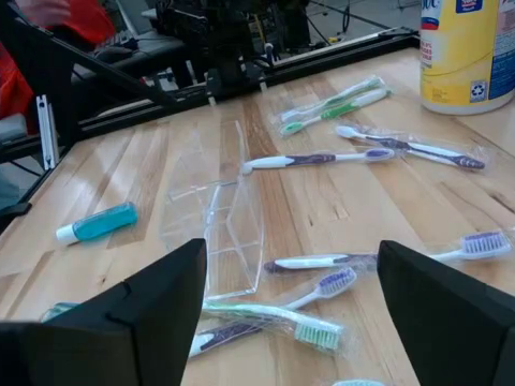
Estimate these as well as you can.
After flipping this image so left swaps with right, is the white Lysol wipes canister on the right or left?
left

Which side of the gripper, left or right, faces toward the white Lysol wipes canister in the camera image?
right

